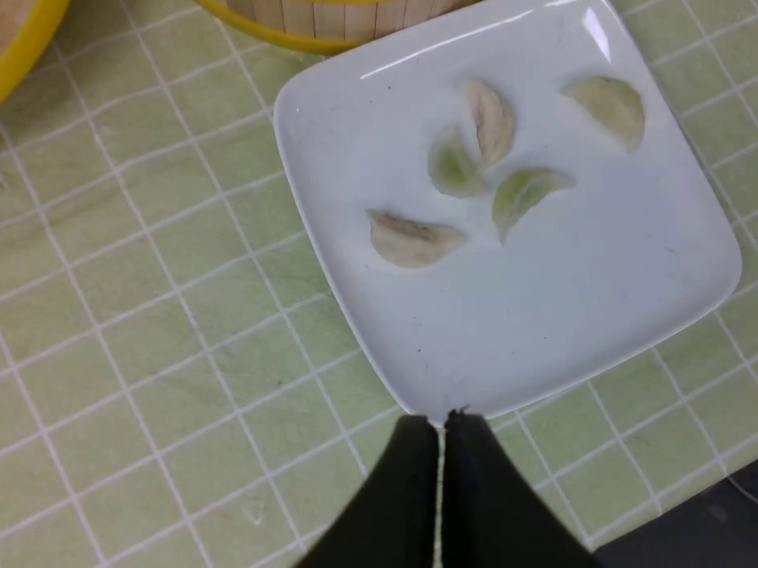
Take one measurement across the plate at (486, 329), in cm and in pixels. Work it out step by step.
Physical size: about 23.7 cm
Edges: (427, 21), (584, 379)
Apparent size = sqrt((584 - 427)^2 + (379 - 21)^2) = 391 px
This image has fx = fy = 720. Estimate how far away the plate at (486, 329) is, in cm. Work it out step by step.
Depth = focal length * physical size / apparent size = 720 * 23.7 / 391 = 43.6 cm
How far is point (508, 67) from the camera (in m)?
0.464
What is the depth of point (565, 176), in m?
0.455
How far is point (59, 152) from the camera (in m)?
0.427
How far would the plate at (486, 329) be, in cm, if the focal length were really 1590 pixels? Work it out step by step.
Depth = focal length * physical size / apparent size = 1590 * 23.7 / 391 = 96.4 cm
